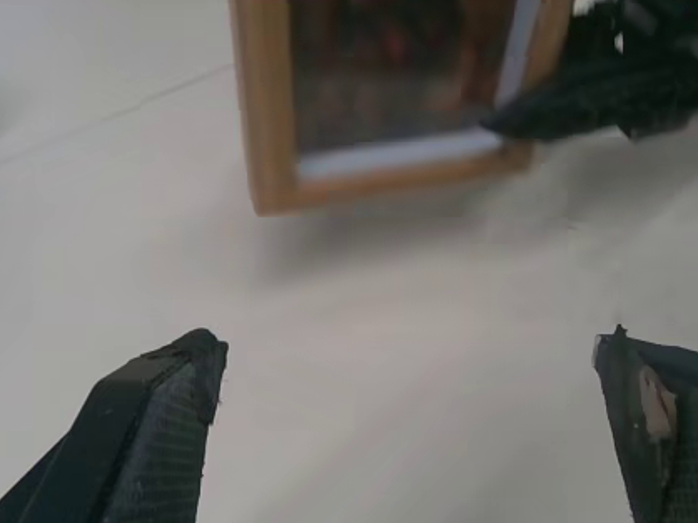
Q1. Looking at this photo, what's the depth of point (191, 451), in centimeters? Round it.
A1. 9 cm

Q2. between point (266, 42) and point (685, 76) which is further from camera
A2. Point (685, 76)

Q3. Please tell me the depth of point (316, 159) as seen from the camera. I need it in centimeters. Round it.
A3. 25 cm

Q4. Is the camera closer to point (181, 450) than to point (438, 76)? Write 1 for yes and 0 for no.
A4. 1

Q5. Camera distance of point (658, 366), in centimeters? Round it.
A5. 8 cm

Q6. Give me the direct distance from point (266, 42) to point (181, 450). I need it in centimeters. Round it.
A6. 16 cm

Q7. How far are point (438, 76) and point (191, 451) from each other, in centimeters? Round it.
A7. 19 cm

